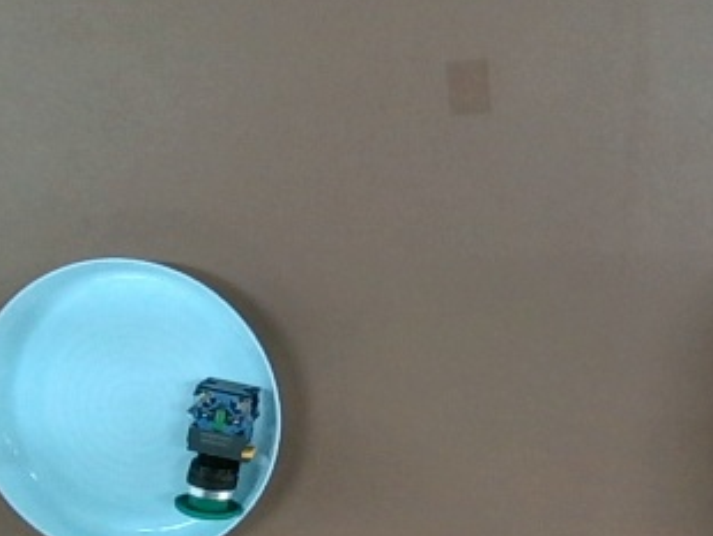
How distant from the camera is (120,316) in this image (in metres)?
0.55

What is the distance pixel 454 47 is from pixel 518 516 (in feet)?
0.92

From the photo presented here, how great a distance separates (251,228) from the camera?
0.54 m

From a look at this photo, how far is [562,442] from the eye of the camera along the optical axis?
0.52 meters

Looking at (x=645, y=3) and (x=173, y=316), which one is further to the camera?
(x=173, y=316)

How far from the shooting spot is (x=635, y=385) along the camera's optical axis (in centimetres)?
51.6

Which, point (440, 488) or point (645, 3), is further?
point (440, 488)

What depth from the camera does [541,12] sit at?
19.87 inches

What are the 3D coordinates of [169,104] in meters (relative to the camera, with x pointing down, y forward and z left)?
(-0.093, 0.535, 0.106)

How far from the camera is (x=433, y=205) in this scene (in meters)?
0.52

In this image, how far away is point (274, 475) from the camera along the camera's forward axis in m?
0.55

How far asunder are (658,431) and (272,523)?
0.802ft

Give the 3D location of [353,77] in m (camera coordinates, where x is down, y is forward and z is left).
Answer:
(-0.108, 0.521, 0.001)

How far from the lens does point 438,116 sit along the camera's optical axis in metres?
0.52

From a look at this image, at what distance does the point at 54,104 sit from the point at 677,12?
0.36 metres

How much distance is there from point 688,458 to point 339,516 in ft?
0.71

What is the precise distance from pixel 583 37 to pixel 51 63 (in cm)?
30.4

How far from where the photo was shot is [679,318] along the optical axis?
0.51 metres

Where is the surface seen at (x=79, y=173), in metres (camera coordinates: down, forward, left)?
(-0.054, 0.545, 0.160)

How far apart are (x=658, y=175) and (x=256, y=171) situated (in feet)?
0.76

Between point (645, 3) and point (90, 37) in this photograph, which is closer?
point (645, 3)
